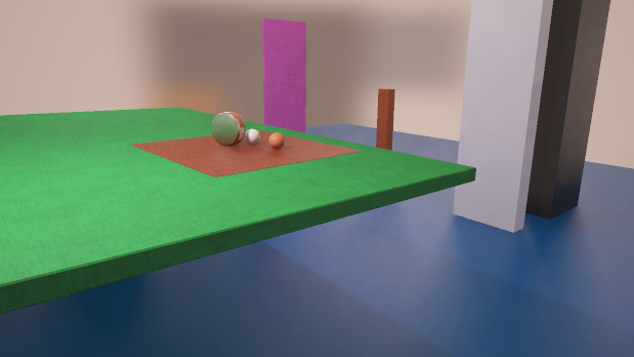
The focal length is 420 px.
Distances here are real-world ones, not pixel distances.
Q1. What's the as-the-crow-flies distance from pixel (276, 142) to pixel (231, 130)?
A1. 5 inches.

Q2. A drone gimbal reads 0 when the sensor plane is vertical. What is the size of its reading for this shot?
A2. 15 deg.

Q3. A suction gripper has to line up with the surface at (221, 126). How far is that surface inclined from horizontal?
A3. 90 deg.

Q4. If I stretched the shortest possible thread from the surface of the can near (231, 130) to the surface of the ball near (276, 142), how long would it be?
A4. 3 inches.

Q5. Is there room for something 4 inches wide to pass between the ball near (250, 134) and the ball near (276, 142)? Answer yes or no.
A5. No.

